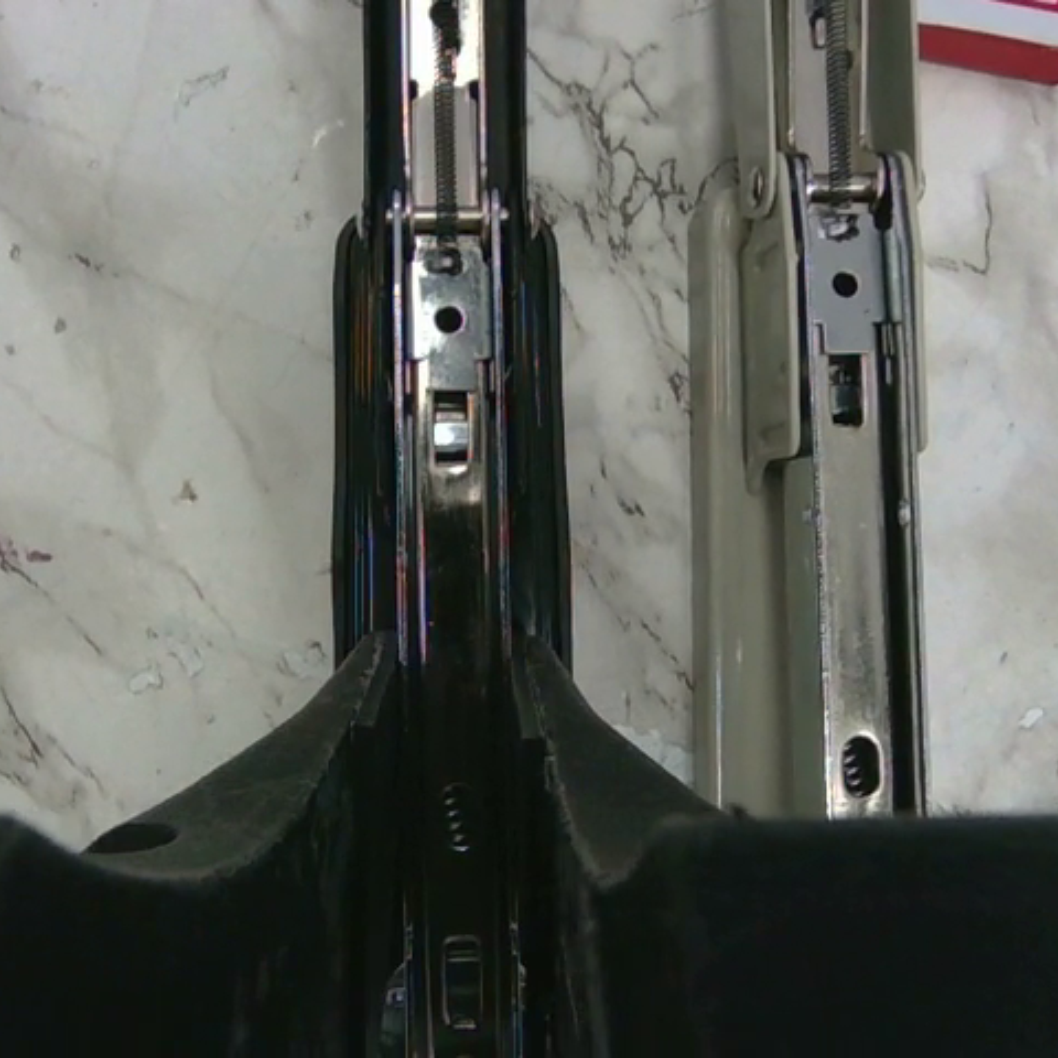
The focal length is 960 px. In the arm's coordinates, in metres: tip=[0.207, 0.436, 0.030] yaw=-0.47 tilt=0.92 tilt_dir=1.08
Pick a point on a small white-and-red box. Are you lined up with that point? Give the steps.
Small white-and-red box: at (1032, 54)
Spot straight below the gripper: (463, 656)
Gap right in the picture ≈ 0.097 m
Gap up in the picture ≈ 0.101 m
Picture right, in the arm's axes = (cos(yaw), sin(yaw)) = (cos(-0.47), sin(-0.47)) = (0.892, -0.453)
Picture up, in the arm's axes = (-sin(yaw), cos(yaw)) = (0.453, 0.892)
Move = gap right * picture right + gap up * picture up = 0.097 * (0.892, -0.453) + 0.101 * (0.453, 0.892) = (0.132, 0.046) m
New position = tip + move = (0.207, 0.436) + (0.132, 0.046) = (0.339, 0.482) m
Length of the move = sqrt(0.132^2 + 0.046^2) = 0.140 m
Lined up (within 0.02 m)? 0.140 >= 0.02, so no
